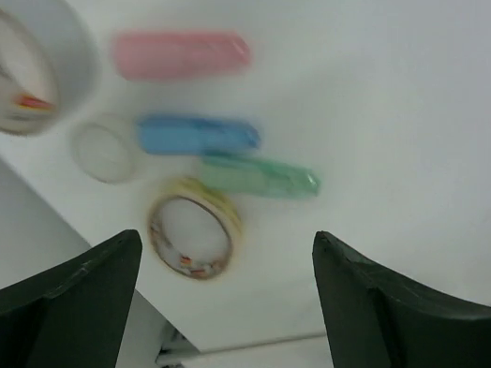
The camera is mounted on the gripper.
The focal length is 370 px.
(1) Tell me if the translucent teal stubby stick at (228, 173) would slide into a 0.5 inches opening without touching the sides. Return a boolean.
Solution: false
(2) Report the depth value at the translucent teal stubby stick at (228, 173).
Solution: Around 25.6 centimeters.
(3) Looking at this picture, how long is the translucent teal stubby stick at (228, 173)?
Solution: About 8.5 centimeters.
